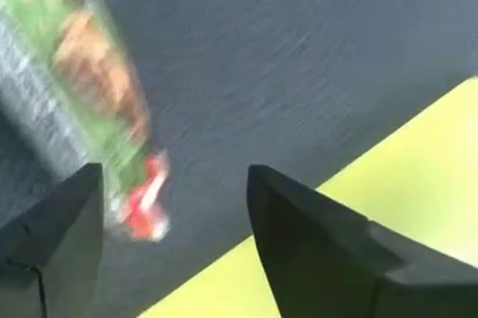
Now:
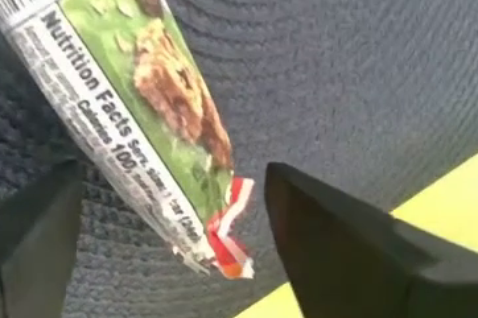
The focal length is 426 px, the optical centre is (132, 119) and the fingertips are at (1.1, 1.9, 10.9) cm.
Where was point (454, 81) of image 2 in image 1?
[387, 52]
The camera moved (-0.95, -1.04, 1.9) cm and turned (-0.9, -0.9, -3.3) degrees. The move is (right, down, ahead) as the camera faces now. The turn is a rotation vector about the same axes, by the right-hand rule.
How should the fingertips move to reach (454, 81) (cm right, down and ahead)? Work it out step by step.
Match in image 1: (387, 52)
Lens distortion: small
With the camera's turn undone = (387, 52) rotated by (0.9, 0.9, 3.3) degrees = (400, 60)
Disparity in x = 400 - 454 = -54 px
Pixels from centre = 400 - 132 = 268 px
Depth = (focal length * move right - pixels from centre * move ahead) / disparity = (426 * (-0.95) - 268 * 1.9) / (-54) = (-404.7 - 509.2) / (-54) = -913.9 / (-54) = 16.9 cm
Right of the camera: about 13.0 cm
Down from the camera: about -1.5 cm
From the fingertips = (right, down, depth) - fingertips = (13.0, -1.5, 16.9) - (1.1, 1.9, 10.9) = (11.9, -3.4, 6.0) cm
If I closed now, would that point be between the fingertips? no
